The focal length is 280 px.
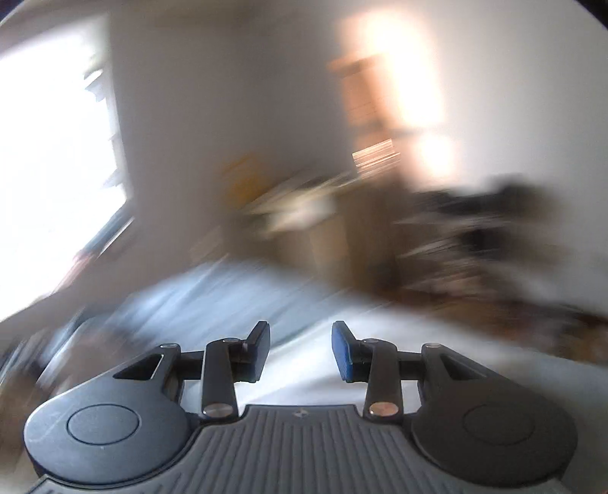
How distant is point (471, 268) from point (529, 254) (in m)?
0.295

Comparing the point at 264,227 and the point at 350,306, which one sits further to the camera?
the point at 264,227

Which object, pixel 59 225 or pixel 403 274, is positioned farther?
pixel 59 225

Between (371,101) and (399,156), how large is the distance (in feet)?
1.059

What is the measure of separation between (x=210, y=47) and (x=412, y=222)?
1830mm

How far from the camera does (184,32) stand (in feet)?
4.683

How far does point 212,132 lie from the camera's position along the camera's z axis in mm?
1674

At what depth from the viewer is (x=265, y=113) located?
1854 millimetres

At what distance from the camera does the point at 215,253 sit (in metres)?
1.759

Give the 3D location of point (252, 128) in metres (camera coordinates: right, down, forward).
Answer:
(-0.345, -0.919, 1.814)

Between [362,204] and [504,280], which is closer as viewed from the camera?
[504,280]

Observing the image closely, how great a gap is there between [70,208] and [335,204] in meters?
2.082

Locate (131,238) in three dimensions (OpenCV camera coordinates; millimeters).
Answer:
(-1004, -126, 1465)

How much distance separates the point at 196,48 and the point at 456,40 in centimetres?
167.2

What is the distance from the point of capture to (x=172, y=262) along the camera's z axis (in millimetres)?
1621

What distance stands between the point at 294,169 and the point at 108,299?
1441 mm

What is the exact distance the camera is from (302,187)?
143.5cm

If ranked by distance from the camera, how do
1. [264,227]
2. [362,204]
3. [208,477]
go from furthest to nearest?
[264,227]
[362,204]
[208,477]

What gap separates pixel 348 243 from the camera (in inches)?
52.95

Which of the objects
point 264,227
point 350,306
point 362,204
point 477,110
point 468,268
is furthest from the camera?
point 264,227

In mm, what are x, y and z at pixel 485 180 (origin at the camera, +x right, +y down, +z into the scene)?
(791, -342, 1005)

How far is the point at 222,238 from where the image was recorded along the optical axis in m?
1.785

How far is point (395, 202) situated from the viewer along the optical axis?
130.9 centimetres
